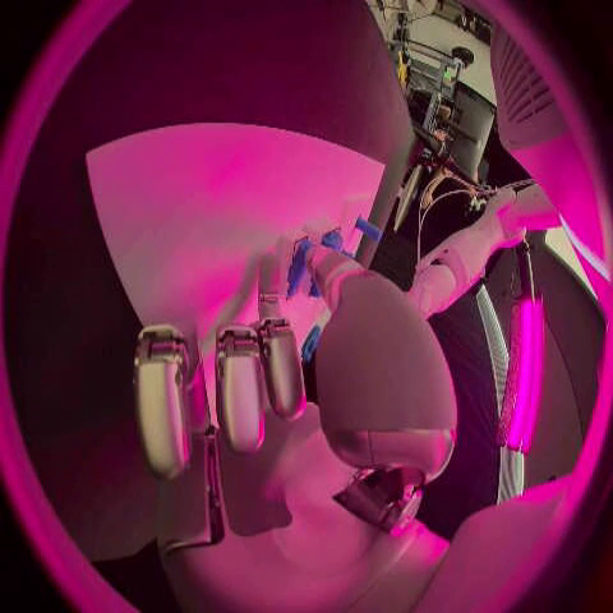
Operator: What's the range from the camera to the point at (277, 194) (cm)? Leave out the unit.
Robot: 11.2
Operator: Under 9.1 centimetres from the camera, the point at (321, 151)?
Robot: no
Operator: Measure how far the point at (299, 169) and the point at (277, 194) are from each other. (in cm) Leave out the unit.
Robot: 2.5
